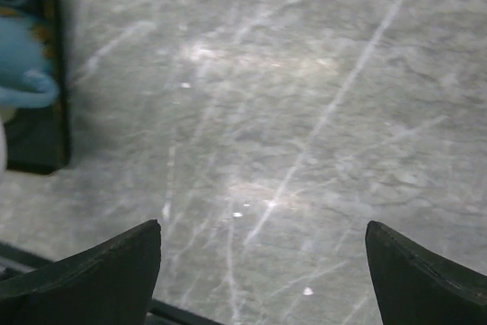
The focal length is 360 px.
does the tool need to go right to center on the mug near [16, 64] No.
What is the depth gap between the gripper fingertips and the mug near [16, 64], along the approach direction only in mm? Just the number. 240
